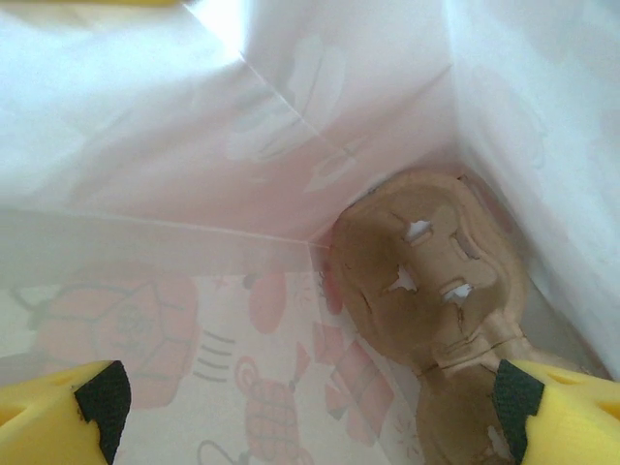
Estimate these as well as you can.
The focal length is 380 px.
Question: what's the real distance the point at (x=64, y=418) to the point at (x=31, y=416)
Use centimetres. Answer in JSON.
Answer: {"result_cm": 0.7}

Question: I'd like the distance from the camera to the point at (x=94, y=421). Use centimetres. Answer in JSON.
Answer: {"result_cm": 8.0}

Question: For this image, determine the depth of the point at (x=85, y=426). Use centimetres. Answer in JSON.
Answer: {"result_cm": 7.8}

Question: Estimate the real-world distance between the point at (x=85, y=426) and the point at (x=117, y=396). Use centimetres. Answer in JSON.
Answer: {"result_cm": 1.2}

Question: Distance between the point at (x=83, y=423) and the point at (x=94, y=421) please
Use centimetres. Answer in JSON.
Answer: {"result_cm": 0.3}

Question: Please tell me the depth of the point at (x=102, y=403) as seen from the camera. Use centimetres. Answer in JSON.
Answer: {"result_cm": 8.3}

